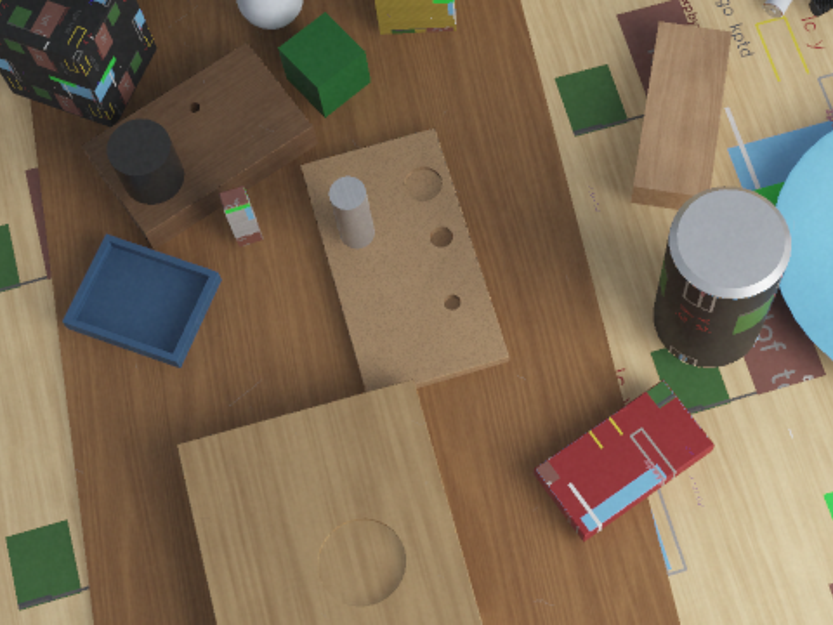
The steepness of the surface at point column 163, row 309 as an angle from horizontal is 0 deg.
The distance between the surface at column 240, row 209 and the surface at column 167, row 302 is 0.079 m.
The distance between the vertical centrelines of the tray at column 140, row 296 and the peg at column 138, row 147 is 0.074 m.
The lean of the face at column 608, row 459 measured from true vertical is 90 deg.
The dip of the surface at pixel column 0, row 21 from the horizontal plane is 1 deg.
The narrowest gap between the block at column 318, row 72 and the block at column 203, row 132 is 0.010 m.
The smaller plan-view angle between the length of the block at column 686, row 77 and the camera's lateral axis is 79 deg.
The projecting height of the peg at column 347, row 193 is 0.057 m.
